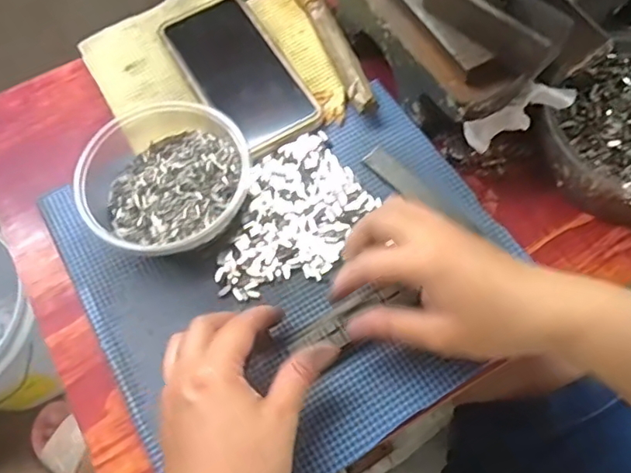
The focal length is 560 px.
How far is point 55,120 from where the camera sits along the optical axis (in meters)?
0.463

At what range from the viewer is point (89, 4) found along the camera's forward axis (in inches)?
25.83

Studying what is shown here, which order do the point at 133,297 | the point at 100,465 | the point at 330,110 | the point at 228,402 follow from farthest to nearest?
the point at 330,110, the point at 133,297, the point at 100,465, the point at 228,402

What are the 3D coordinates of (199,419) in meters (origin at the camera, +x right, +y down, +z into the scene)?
(-0.058, 0.092, 0.277)

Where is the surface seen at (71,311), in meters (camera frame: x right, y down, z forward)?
(-0.173, 0.053, 0.399)

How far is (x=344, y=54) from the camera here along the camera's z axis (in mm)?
437

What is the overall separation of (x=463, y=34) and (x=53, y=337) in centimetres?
34.4

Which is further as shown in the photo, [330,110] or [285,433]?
[330,110]

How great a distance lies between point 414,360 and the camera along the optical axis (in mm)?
348

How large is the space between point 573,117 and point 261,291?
255mm

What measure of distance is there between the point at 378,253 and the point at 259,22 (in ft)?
0.846

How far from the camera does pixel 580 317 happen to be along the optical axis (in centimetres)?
30.1

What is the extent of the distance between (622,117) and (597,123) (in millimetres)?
17

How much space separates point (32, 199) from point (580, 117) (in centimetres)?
41.3

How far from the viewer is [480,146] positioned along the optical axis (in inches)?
15.75

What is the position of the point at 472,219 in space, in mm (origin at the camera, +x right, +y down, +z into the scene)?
(111, -12, 392)

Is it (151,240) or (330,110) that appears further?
(330,110)

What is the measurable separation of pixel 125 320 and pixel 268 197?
0.129 meters

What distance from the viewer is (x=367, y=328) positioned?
12.80 inches

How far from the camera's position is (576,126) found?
0.397 m

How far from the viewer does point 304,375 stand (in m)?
0.314

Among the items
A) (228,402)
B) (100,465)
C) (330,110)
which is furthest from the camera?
(330,110)
